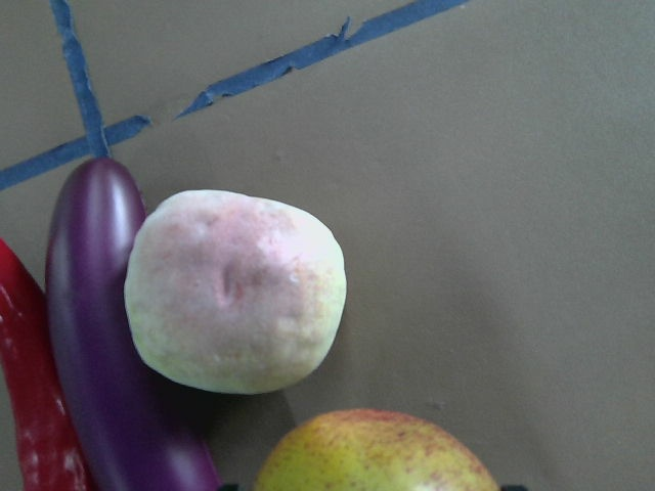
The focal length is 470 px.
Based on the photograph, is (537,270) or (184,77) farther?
(184,77)

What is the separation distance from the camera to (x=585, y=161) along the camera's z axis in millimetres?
202

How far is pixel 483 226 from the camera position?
203 mm

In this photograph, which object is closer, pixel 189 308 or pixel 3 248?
pixel 189 308

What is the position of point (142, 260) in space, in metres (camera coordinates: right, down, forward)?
(-0.061, 0.005, 0.155)

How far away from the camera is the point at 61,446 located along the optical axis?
7.37 inches

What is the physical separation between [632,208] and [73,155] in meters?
0.26

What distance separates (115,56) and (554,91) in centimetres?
21.1

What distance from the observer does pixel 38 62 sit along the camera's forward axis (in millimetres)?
244

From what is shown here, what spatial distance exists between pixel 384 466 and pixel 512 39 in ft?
0.62

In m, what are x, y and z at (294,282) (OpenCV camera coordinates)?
(-0.011, 0.012, 0.150)

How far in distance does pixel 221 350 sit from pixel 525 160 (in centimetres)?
14.9

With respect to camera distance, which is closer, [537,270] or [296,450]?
[296,450]

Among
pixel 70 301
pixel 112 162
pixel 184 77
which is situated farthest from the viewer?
pixel 184 77

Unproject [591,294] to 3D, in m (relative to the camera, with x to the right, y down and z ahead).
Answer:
(0.107, 0.021, 0.194)

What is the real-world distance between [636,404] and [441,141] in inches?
5.21

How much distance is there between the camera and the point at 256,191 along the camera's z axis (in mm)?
218

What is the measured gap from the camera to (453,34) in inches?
8.57

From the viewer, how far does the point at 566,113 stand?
0.21 metres

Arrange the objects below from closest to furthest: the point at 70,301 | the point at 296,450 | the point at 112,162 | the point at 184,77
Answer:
the point at 296,450 → the point at 70,301 → the point at 112,162 → the point at 184,77

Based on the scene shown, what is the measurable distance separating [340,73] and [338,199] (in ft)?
0.20

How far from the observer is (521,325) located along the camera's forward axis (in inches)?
7.70

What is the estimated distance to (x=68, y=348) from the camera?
0.18 meters
